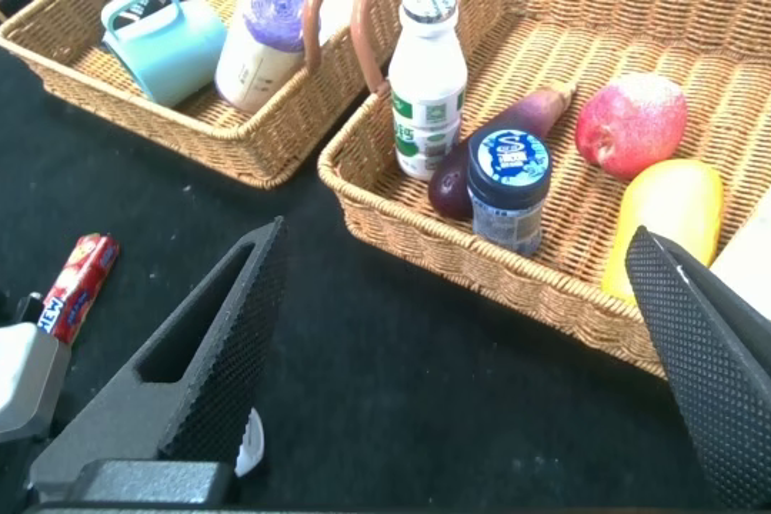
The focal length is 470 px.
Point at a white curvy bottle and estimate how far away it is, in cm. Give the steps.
Pixel: (429, 69)
Edges: (391, 89), (464, 89)
Apparent size = 464 − 391 = 73 px
True size ≈ 4.7 cm
Depth = focal length × true size ÷ apparent size = 470 × 4.7 ÷ 73 = 30.3 cm
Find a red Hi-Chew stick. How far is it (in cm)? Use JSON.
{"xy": [70, 299], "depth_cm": 36.5}
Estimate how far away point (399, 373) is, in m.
0.308
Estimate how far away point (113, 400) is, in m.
0.075
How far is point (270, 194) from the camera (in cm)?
41.1
